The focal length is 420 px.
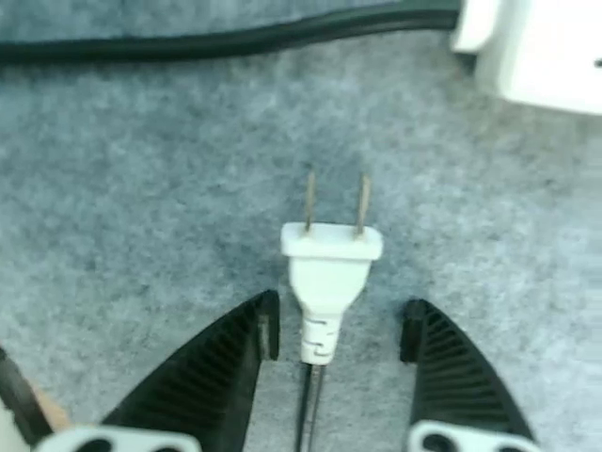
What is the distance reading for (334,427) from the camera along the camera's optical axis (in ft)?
0.405

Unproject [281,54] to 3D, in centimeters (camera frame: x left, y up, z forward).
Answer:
(0.6, 3.2, 7.9)

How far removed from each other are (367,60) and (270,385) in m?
0.086

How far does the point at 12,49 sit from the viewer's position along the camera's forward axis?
7.7 cm

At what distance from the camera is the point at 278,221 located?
0.095 m

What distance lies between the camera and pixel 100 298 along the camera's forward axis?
10.3 cm

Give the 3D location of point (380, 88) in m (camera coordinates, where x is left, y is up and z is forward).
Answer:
(-0.013, 0.027, 0.082)

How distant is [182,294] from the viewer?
0.338 ft

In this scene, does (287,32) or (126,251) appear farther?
(126,251)

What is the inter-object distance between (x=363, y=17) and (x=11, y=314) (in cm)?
10.7

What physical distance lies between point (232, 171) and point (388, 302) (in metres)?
0.049

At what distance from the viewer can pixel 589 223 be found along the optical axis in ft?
0.309

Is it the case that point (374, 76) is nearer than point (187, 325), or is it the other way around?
point (374, 76)

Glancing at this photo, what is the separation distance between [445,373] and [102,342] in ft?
0.276

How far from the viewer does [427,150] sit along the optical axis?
8.7cm

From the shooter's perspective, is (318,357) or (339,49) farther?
(318,357)

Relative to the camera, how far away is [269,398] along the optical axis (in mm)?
119
